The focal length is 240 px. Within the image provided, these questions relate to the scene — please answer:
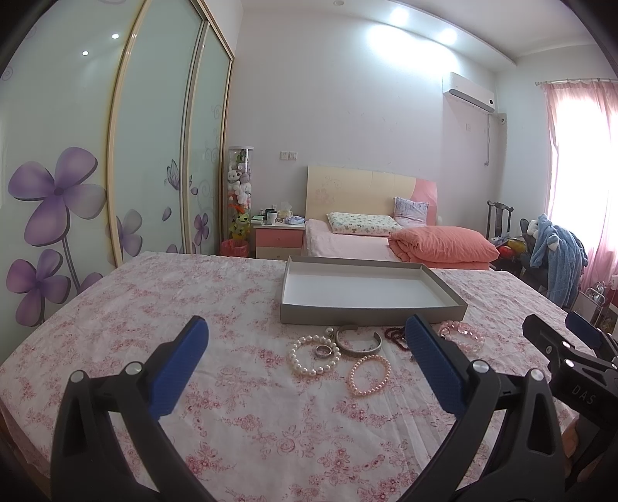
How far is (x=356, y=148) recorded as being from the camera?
7.449 feet

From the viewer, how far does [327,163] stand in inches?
90.86

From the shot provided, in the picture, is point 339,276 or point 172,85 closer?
point 339,276

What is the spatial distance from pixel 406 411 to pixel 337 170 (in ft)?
7.585

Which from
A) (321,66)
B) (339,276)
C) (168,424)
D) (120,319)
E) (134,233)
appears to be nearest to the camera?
(168,424)

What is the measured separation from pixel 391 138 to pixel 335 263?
89.85 inches

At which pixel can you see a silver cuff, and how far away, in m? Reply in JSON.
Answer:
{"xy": [359, 349], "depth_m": 0.297}

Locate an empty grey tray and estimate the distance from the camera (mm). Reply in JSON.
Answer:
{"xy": [370, 312], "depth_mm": 336}

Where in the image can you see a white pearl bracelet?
(295, 360)

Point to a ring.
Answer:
(323, 350)

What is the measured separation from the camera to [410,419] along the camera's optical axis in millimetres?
184

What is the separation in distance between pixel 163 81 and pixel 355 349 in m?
1.560

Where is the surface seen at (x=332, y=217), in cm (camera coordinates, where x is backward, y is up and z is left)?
(-216.4, 32.0, -22.0)

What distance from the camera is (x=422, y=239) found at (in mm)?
1317

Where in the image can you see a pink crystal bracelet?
(463, 334)

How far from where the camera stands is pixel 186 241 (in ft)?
5.163

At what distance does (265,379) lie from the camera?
0.775 feet

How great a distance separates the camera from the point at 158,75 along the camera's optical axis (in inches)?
32.79

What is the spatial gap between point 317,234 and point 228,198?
0.953 meters

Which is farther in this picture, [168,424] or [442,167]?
[442,167]

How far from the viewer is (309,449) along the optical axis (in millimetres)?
156

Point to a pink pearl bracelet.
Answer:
[368,375]

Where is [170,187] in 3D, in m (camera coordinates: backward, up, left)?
(-1.296, 0.413, 0.882)
